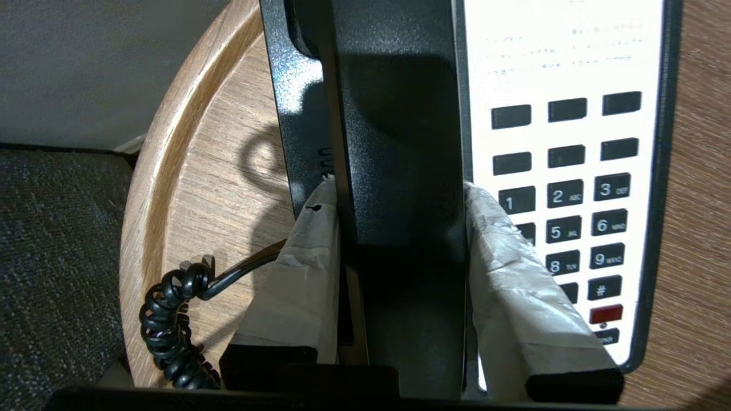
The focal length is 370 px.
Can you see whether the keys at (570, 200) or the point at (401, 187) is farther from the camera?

keys at (570, 200)

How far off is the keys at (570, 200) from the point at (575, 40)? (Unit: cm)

6.2

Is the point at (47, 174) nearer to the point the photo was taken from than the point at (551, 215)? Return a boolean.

false

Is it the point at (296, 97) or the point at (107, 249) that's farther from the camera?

point at (107, 249)

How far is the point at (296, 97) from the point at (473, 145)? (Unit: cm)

7.2

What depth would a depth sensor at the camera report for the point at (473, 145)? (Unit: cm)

14.6

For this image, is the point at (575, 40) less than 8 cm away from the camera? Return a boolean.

false

